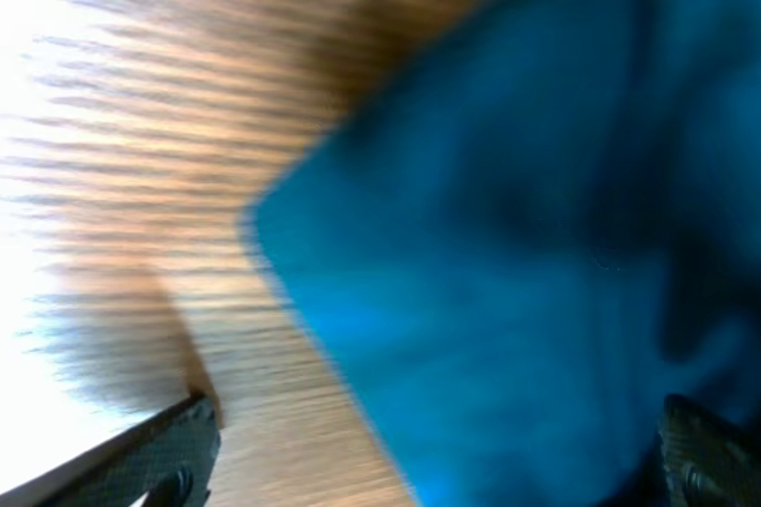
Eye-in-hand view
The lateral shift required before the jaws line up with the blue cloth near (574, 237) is three centimetres right.
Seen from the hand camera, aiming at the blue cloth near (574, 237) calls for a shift up.
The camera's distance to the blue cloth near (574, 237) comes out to ten centimetres.
